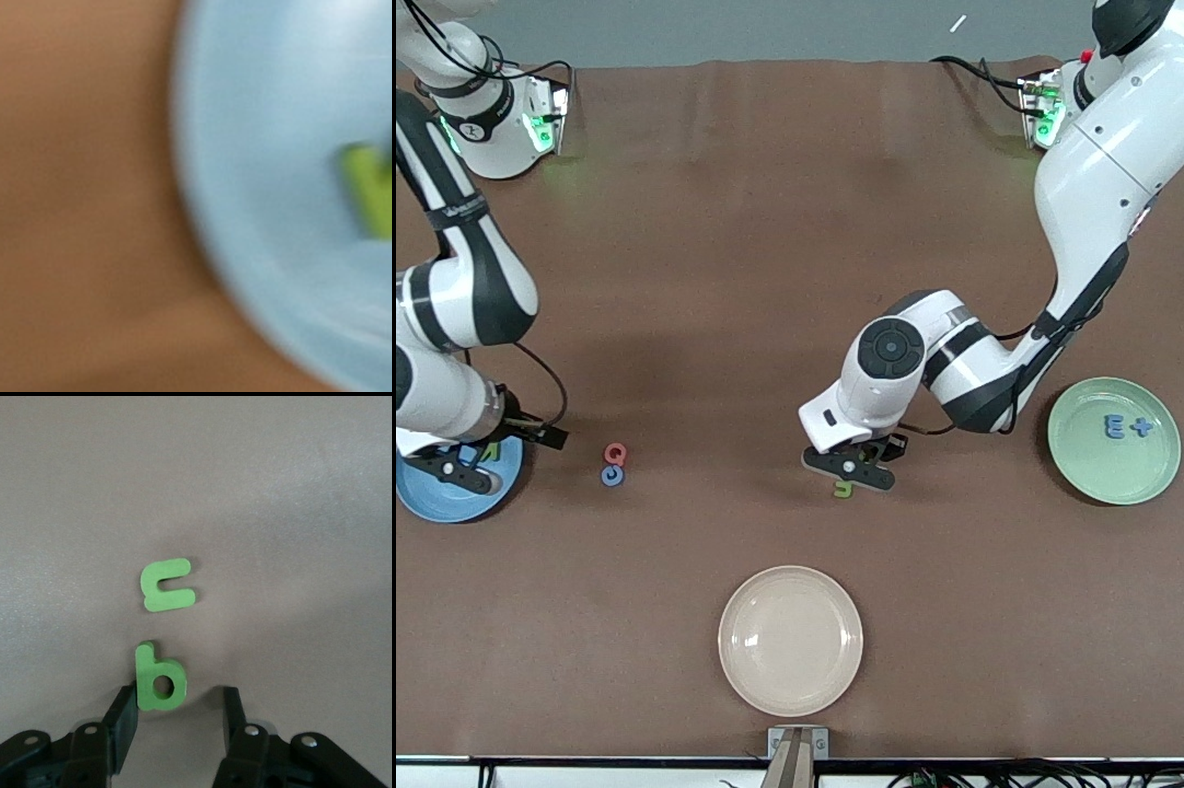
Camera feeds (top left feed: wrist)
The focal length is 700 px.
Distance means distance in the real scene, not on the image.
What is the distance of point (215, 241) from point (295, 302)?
0.119ft

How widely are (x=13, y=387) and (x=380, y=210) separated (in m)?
0.131

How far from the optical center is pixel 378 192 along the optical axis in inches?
8.42

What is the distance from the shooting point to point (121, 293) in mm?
225

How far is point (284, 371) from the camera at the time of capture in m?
0.238

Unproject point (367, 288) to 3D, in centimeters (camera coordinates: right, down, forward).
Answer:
(5.4, 2.9, 22.8)

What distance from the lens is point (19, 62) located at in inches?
8.00

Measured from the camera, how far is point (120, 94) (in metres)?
0.209

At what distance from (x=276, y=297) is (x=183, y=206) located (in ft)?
0.131

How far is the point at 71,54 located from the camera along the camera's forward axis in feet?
0.671

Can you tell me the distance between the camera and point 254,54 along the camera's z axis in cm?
20.3

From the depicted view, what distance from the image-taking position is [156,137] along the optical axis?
214mm

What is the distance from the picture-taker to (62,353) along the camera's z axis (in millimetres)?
227

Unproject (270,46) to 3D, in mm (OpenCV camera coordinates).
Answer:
(21, -43, 205)

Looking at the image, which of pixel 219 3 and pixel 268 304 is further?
pixel 268 304

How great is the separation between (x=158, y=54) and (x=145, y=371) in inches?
4.07

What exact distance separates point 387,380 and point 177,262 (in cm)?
7.3

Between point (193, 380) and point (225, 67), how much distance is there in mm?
105

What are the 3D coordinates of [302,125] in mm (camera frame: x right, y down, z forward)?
(31, -21, 213)
